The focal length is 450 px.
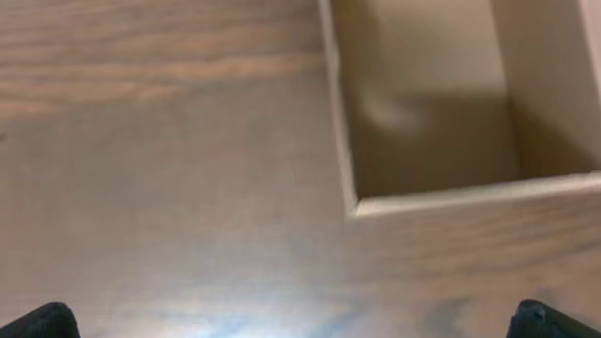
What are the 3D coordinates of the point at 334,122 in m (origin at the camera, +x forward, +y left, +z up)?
(0.338, -0.025, 0.035)

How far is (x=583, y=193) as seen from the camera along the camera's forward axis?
31.8 centimetres

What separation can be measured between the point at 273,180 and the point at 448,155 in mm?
130

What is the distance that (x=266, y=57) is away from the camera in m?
0.35

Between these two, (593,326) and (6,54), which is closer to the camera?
(593,326)

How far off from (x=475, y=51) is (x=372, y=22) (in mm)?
80

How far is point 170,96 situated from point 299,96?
10.2 cm

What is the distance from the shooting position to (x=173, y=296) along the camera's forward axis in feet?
1.08

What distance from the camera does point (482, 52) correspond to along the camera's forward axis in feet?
1.10

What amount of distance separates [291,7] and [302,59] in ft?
0.14

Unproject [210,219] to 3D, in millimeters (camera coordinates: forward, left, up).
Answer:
(335, 68, -38)

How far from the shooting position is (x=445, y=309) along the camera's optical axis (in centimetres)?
31.5

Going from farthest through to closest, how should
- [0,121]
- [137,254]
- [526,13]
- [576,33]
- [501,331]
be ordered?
[0,121] → [137,254] → [501,331] → [526,13] → [576,33]

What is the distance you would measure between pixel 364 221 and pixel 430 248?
5.0cm

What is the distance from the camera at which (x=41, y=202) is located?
13.64 inches

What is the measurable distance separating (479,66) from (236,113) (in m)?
0.19

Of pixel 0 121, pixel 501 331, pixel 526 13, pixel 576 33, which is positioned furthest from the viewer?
pixel 0 121

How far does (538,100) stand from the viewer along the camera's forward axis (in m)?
0.29

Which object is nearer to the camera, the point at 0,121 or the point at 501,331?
the point at 501,331

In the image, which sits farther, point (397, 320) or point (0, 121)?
point (0, 121)

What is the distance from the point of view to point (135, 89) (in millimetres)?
353

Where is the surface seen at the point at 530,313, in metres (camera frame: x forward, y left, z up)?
(0.086, -0.044, -0.028)

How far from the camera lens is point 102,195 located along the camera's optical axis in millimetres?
344
